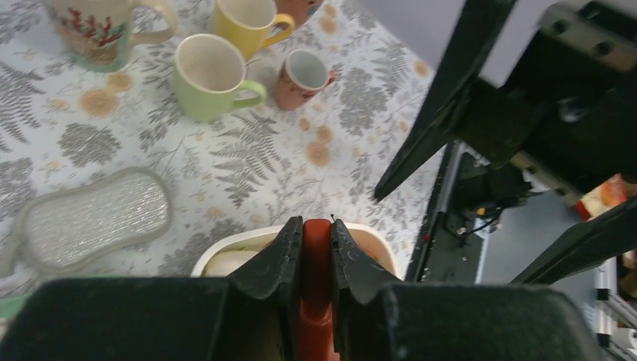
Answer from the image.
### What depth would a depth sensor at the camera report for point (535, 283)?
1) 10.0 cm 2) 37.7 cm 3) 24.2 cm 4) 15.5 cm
4)

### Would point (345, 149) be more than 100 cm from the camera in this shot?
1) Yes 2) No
2)

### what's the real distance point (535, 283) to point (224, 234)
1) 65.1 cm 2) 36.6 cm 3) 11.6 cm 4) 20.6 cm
2)

